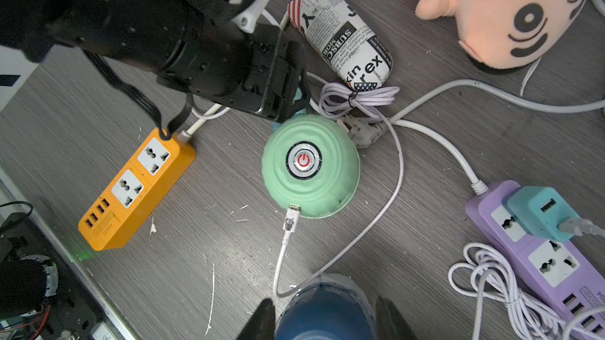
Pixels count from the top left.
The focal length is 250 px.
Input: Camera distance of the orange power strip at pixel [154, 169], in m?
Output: About 0.305 metres from the camera.
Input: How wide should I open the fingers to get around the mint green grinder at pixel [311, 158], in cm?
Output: About 8.0 centimetres across.
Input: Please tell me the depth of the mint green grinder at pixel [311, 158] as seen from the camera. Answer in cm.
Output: It's about 19.2 centimetres away.
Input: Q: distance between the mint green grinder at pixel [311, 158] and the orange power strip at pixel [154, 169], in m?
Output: That's roughly 0.231 metres.
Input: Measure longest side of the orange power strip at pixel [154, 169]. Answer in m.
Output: close to 0.162 metres
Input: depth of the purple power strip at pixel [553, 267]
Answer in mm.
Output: The camera is 236 millimetres from the purple power strip at pixel [553, 267].
